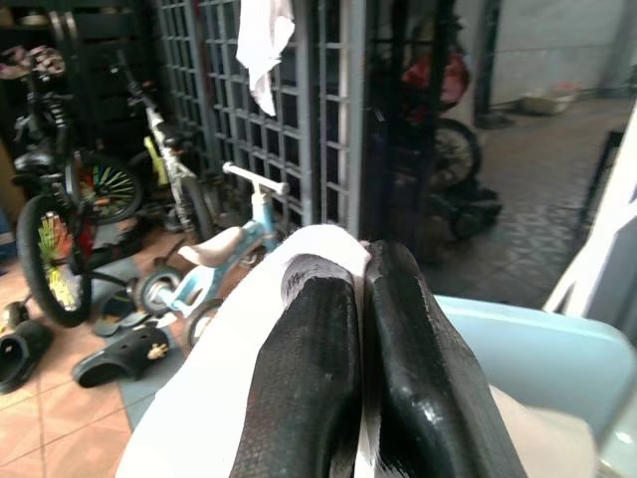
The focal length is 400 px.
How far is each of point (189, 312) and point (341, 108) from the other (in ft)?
2.38

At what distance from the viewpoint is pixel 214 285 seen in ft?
3.90

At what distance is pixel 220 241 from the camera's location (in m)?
1.20

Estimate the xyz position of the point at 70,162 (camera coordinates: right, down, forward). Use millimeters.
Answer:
(-829, -239, 1335)

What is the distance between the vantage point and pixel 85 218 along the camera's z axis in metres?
1.36

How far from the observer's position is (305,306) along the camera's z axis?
69 mm

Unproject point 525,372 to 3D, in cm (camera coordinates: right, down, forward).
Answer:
(20.9, 14.0, 40.1)

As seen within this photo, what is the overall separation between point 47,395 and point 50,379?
5.3 centimetres

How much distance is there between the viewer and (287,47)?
1141mm

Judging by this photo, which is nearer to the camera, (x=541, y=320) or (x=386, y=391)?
(x=386, y=391)

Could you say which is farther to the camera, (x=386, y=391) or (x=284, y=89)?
(x=284, y=89)

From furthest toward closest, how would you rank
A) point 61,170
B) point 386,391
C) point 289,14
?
point 61,170 → point 289,14 → point 386,391

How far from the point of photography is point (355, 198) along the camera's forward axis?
3.602 ft

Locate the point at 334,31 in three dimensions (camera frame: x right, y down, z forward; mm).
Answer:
(44, -518, 1018)

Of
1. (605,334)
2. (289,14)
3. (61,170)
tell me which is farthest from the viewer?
(61,170)

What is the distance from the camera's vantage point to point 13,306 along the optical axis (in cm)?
121.4

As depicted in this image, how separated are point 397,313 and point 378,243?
0.080ft

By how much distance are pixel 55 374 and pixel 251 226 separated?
2.231 feet

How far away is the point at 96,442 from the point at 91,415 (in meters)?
0.08

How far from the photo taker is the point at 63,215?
1260 mm

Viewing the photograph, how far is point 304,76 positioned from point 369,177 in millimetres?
328

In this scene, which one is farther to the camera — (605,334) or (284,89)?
(284,89)

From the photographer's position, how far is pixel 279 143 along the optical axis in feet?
4.31
